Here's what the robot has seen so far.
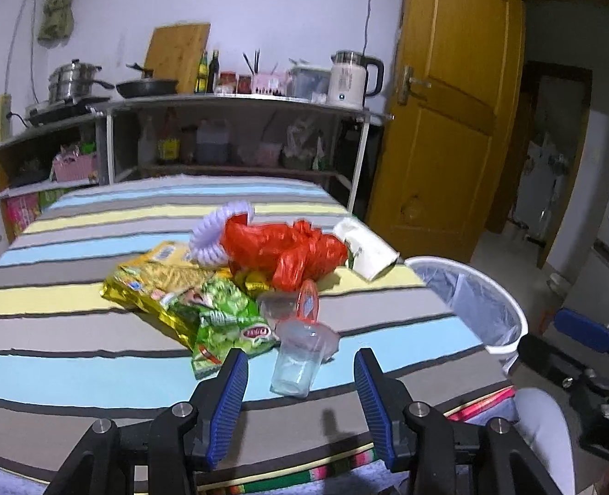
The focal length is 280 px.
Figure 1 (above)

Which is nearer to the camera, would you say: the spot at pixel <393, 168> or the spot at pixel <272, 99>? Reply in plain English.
Checking the spot at pixel <393, 168> against the spot at pixel <272, 99>, the one with less depth is the spot at pixel <272, 99>.
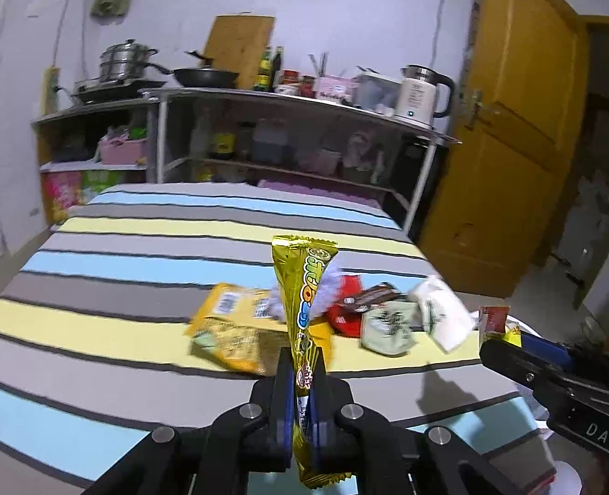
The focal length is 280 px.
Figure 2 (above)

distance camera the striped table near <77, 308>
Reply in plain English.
The depth of the striped table near <77, 308> is 20.4 centimeters.
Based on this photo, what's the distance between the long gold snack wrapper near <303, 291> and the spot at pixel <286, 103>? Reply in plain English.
The distance from the long gold snack wrapper near <303, 291> to the spot at pixel <286, 103> is 96.9 centimeters.
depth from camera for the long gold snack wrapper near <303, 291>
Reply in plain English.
The long gold snack wrapper near <303, 291> lies at roughly 12.1 centimeters from the camera.
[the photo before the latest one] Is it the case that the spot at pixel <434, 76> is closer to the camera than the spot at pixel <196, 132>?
Yes.
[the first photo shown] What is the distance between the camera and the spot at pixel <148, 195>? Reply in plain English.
From the lens, the spot at pixel <148, 195> is about 45.7 centimeters away.
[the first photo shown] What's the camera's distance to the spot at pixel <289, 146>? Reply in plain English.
Measured from the camera, the spot at pixel <289, 146> is 127.9 centimeters away.
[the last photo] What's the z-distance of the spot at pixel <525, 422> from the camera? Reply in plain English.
The distance between the lens and the spot at pixel <525, 422> is 17.3 centimeters.
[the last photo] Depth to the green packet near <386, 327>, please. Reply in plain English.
The range from the camera to the green packet near <386, 327> is 26.8 centimeters.
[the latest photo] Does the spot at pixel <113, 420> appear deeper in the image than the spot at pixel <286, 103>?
No.
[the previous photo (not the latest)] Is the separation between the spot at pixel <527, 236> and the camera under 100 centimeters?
No.
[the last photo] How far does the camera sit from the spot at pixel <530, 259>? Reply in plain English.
The depth of the spot at pixel <530, 259> is 129.1 centimeters.
